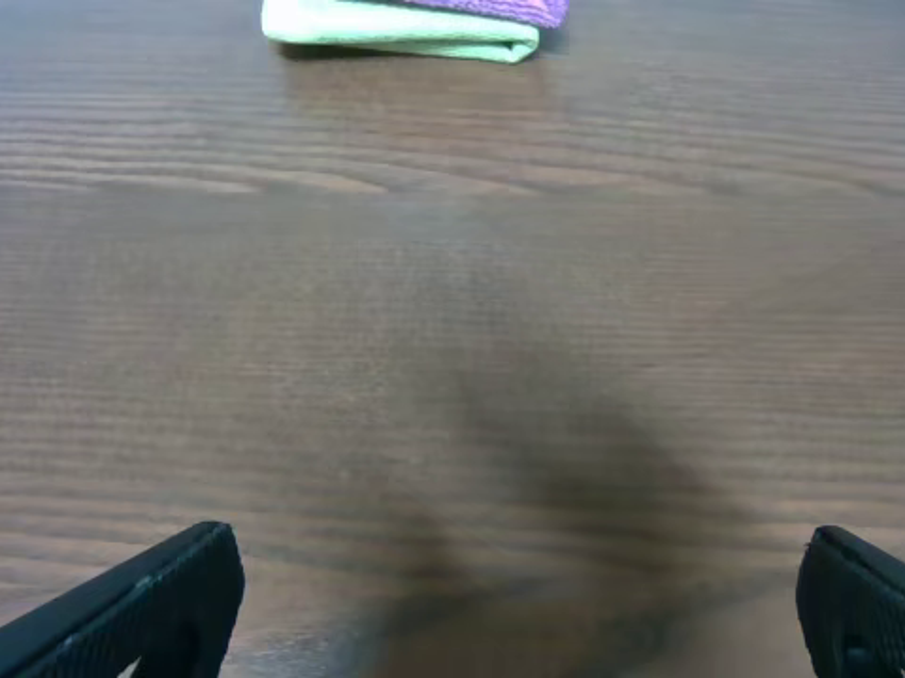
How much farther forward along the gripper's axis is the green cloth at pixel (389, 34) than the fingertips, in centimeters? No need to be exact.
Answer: 31
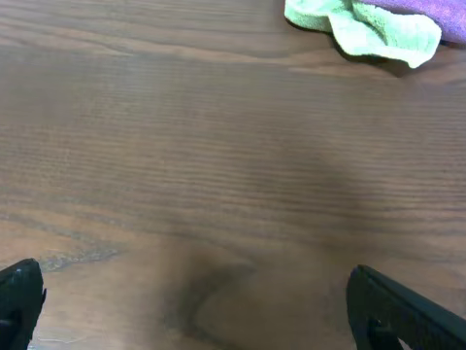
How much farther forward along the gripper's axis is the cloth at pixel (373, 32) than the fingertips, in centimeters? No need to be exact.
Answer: 22
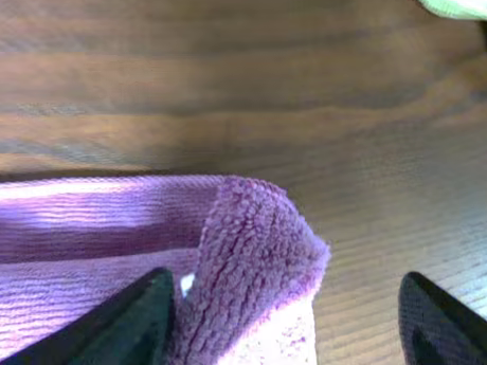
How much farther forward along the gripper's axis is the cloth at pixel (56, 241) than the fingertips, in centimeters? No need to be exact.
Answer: 3
